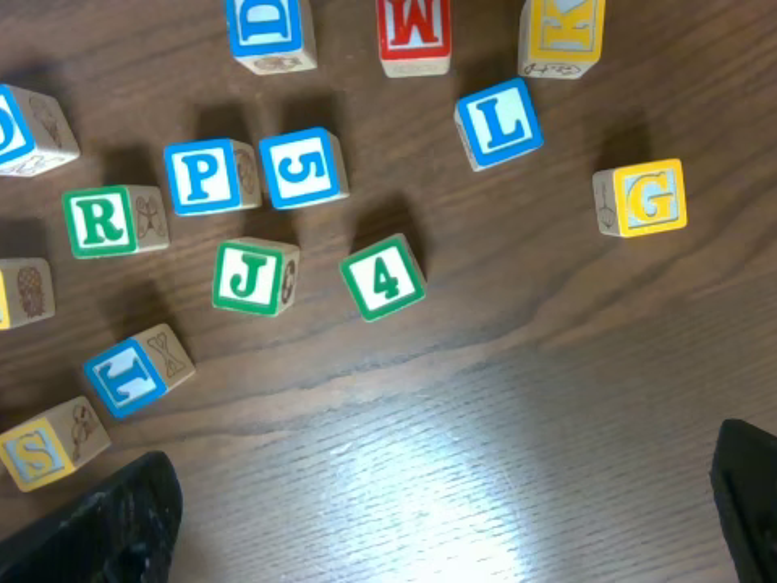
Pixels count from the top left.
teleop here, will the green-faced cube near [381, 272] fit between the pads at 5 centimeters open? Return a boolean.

True

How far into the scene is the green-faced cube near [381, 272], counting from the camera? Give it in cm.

About 23 centimeters.

